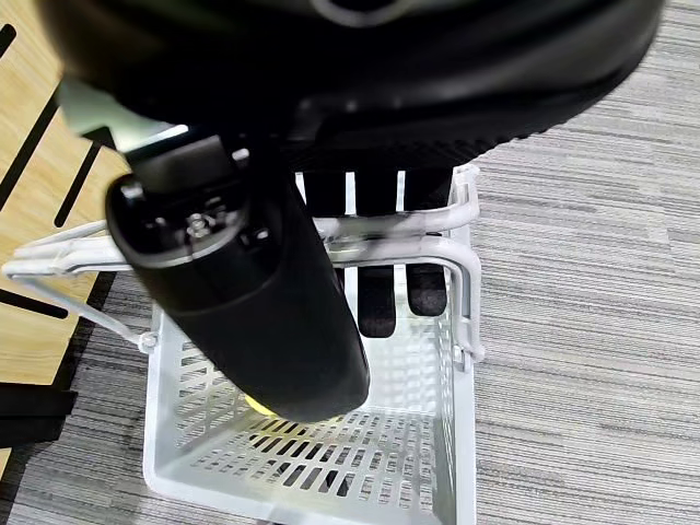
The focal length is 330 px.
At what distance from the camera does the point at <652, 81> appear?
A. 0.806 metres B. 1.311 metres
A
Checking: how far is the point at <16, 76> from my camera right now?
A. 0.420 metres B. 1.409 metres C. 0.941 metres D. 0.629 metres
A
Can you tell if the point at <693, 377> is closer to the camera than the point at <555, 165>?
A. No B. Yes
B
